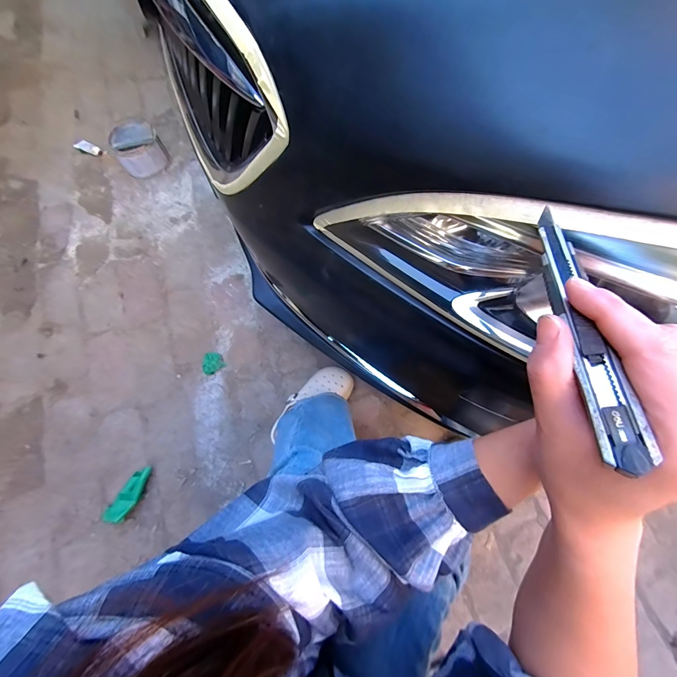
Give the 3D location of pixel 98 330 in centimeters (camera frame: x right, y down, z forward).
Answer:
(-68.6, -2.3, 93.1)

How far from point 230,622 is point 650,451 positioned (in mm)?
235

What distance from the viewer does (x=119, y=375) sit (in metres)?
0.892

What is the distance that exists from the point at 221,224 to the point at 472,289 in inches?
36.87

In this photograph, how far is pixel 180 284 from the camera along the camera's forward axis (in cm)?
97.4

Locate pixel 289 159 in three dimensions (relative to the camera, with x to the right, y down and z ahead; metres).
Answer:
(-0.045, -0.165, 0.300)

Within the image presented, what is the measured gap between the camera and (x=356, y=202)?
0.301 meters

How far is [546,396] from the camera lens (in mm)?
166

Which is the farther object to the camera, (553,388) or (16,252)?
(16,252)

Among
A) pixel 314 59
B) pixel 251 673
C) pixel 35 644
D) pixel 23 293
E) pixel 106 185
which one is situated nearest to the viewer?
pixel 35 644

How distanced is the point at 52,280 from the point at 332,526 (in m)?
1.176

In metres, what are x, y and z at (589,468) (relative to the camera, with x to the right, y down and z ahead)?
(0.123, 0.064, 0.160)

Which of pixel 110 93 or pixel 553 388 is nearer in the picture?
pixel 553 388

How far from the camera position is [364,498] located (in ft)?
0.945

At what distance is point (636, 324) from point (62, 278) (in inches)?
51.47

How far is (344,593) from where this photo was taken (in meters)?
0.255

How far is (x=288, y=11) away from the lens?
8.95 inches

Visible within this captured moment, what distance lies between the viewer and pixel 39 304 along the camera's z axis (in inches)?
37.87

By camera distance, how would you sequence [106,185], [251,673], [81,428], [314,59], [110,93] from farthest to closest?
[110,93], [106,185], [81,428], [314,59], [251,673]

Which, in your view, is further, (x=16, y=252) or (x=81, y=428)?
(x=16, y=252)

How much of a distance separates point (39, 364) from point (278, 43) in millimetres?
1084

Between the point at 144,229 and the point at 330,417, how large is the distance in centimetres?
90.8

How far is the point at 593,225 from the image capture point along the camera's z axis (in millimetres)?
201
